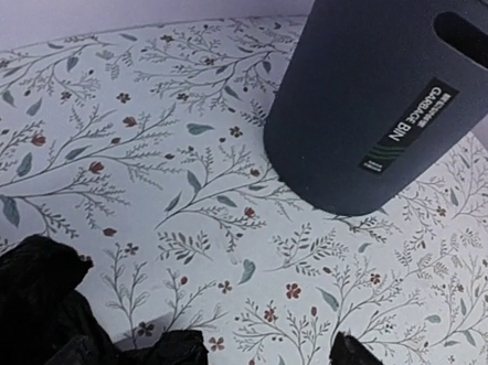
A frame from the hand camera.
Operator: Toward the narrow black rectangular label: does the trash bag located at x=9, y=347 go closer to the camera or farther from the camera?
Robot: farther
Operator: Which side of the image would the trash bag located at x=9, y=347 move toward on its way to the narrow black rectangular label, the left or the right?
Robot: right
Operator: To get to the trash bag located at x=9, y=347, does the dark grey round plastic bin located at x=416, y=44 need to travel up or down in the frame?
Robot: down
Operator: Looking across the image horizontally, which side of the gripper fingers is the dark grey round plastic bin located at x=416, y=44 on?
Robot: right
